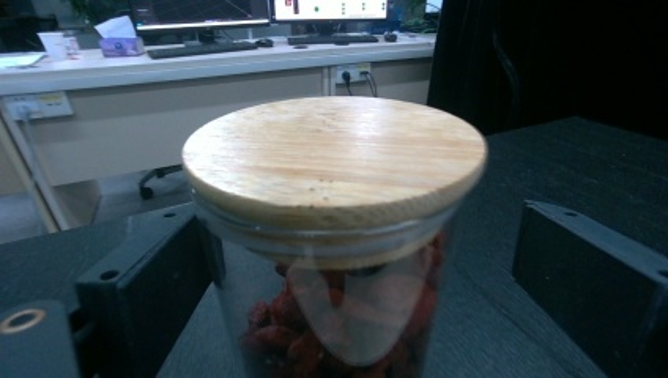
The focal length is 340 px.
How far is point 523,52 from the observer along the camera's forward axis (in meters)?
1.154

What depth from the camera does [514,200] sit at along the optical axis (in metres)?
0.506

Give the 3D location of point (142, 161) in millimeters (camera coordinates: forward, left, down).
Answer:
(1394, 785, -114)

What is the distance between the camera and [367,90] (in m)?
1.549

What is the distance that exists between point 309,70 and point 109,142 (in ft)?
2.765

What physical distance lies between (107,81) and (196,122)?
0.325 meters

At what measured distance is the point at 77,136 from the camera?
4.175ft

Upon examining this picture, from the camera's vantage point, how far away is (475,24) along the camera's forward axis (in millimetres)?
1139

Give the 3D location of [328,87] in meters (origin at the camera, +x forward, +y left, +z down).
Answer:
(1.480, 0.025, -0.441)

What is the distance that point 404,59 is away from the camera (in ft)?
5.013

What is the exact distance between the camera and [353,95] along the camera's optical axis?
5.034 feet

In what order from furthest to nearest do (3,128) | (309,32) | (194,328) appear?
(309,32) → (3,128) → (194,328)

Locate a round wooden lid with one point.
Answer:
(334, 158)

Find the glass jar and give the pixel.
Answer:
[339,314]

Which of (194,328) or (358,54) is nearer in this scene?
(194,328)

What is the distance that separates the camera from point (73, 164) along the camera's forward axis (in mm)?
1313

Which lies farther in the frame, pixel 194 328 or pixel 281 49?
pixel 281 49

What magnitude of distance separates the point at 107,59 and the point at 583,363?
168.7cm

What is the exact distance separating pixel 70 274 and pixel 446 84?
1.240 metres
